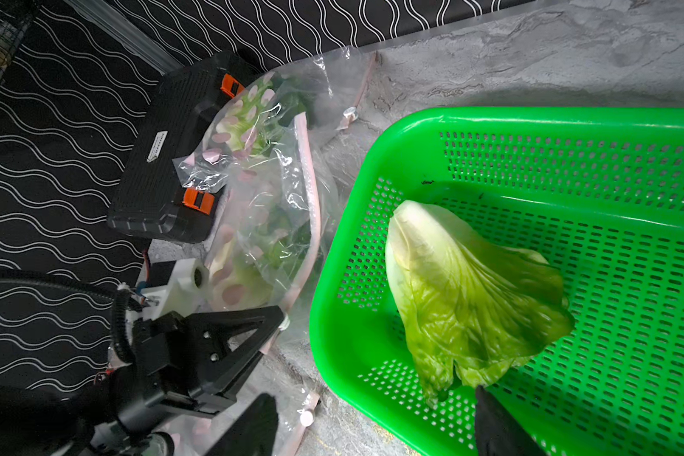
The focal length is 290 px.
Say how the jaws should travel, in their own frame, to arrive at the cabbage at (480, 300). 8.2 centimetres right, then 4.9 centimetres down, then 12.5 centimetres forward.
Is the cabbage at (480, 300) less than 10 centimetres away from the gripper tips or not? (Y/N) N.
